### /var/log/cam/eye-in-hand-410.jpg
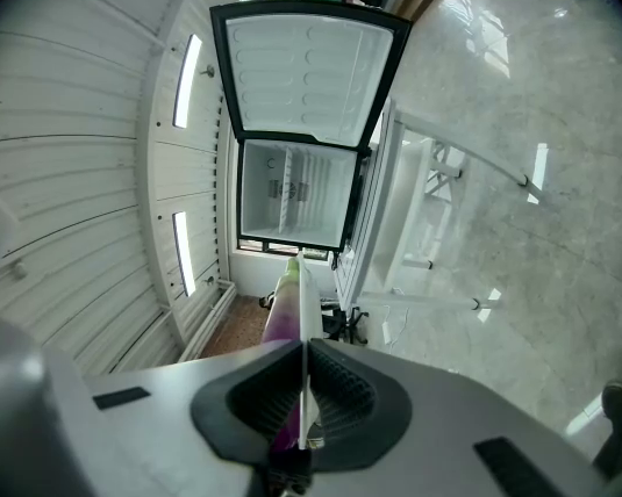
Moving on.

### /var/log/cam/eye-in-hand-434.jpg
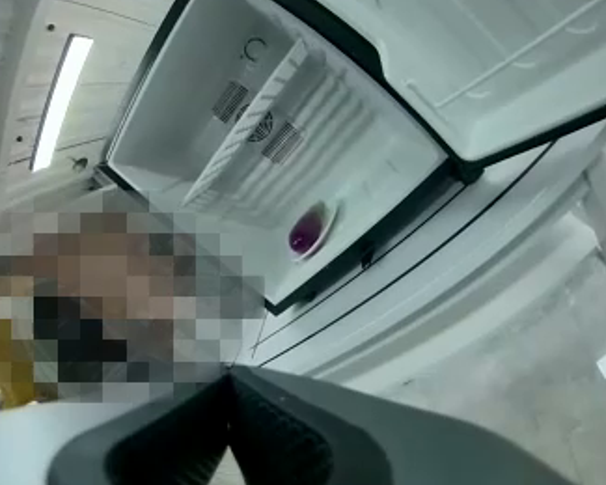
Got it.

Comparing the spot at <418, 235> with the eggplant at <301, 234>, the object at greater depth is the eggplant at <301, 234>.
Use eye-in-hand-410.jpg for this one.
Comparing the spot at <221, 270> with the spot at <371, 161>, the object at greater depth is the spot at <221, 270>.
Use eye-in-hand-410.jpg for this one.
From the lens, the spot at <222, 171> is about 3.16 m away.
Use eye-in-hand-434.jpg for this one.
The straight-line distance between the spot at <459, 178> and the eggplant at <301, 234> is 0.28 m.
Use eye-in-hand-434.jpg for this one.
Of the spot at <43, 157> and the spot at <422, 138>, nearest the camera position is the spot at <422, 138>.
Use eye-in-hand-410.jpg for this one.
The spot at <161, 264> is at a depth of 1.87 m.
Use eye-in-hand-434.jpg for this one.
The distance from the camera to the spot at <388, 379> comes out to 0.55 m.
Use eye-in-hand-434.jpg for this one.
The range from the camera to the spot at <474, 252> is 0.32 m.
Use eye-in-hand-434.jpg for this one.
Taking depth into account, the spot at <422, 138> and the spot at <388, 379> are 0.45 m apart.
